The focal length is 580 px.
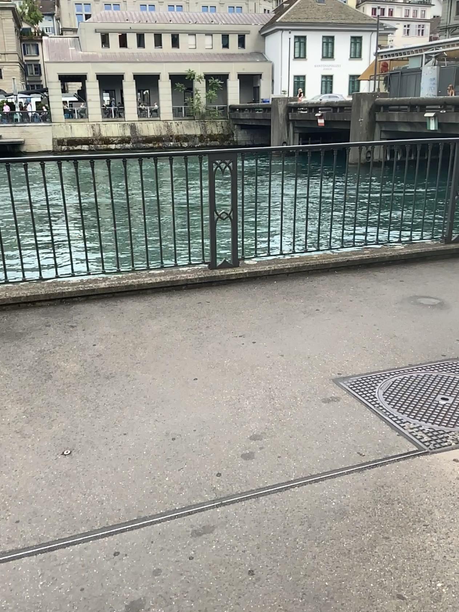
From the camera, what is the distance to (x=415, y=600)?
5.78 ft

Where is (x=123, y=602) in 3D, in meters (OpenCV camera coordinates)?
(-0.33, 0.92, 1.79)

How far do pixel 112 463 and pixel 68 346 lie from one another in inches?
55.3

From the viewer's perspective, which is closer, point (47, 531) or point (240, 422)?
point (47, 531)

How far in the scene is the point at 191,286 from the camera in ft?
15.9

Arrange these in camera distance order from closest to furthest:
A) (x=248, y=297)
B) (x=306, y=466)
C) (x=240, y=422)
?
1. (x=306, y=466)
2. (x=240, y=422)
3. (x=248, y=297)

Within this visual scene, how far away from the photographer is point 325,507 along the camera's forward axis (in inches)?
85.6

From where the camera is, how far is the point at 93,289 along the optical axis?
4.77 m

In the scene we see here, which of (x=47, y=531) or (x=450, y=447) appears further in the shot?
(x=450, y=447)

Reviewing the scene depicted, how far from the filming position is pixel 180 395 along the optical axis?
10.1 feet

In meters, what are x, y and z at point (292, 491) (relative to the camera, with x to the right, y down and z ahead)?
(0.25, 0.72, 2.27)

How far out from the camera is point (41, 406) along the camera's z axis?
299 centimetres

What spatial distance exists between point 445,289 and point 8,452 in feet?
11.6

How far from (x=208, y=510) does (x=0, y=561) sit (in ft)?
2.42

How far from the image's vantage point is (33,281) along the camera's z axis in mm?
4783

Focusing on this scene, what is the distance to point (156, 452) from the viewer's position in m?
2.56

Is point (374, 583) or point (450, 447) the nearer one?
point (374, 583)

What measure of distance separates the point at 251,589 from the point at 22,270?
3688 millimetres

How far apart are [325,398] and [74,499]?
4.44ft

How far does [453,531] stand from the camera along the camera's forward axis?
80.2 inches

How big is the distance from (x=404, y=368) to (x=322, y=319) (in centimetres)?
89

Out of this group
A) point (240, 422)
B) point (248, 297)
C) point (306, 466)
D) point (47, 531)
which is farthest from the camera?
point (248, 297)

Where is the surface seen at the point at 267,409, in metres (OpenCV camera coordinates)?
(0.19, 0.52, 2.92)
